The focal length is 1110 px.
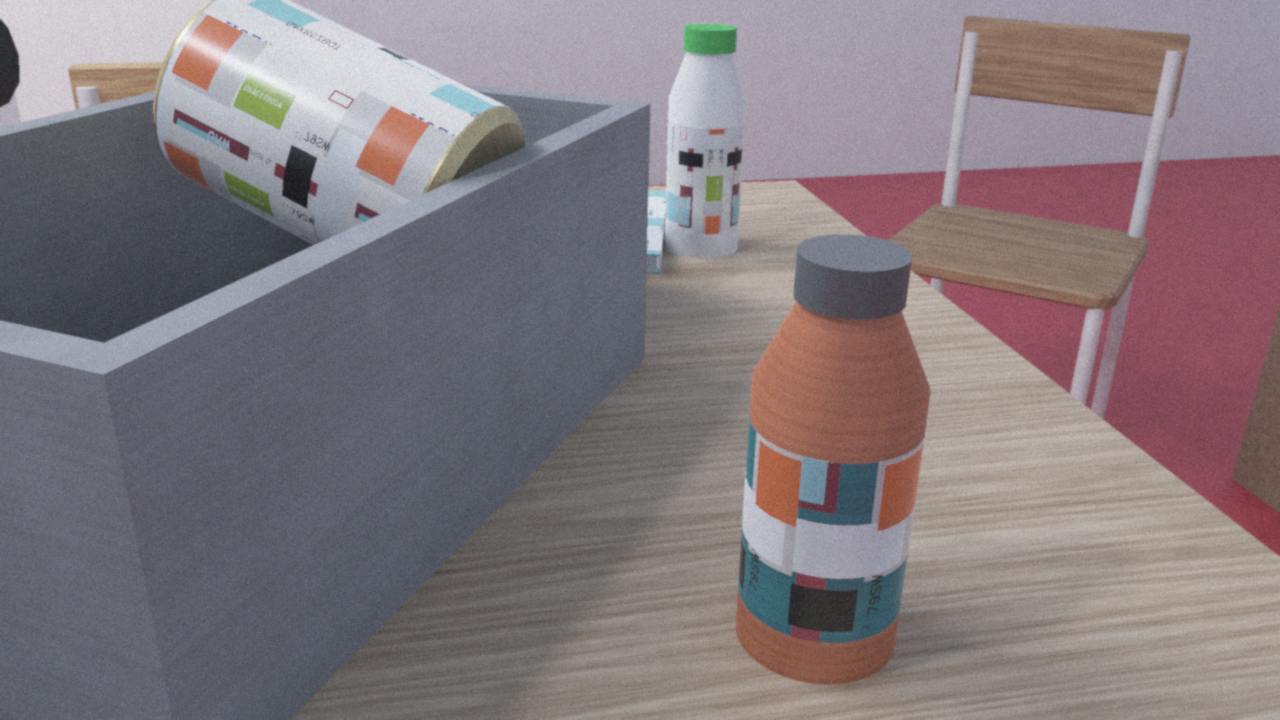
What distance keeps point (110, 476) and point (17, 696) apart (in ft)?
0.29

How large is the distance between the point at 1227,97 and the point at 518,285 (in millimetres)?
5074

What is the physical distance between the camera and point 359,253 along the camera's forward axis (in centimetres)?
29.5

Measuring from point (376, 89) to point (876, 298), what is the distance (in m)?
0.18

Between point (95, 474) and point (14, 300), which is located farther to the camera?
point (14, 300)

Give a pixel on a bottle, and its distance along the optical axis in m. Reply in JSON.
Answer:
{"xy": [705, 146], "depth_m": 0.631}

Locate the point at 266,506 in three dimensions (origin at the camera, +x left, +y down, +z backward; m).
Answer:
(0.093, 0.037, -0.277)

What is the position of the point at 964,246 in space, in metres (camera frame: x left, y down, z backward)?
(-0.624, -0.218, -2.132)

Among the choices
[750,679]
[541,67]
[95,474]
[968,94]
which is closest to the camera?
[95,474]

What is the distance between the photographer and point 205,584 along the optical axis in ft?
0.85

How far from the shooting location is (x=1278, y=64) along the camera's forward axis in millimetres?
4655

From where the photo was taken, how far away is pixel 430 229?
326mm

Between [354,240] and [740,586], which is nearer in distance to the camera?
[354,240]

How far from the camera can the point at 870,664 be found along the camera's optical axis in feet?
1.06

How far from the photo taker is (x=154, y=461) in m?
0.24

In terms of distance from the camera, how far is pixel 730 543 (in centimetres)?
38.5

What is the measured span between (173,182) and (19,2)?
1862 millimetres

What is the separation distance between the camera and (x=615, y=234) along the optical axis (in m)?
0.46
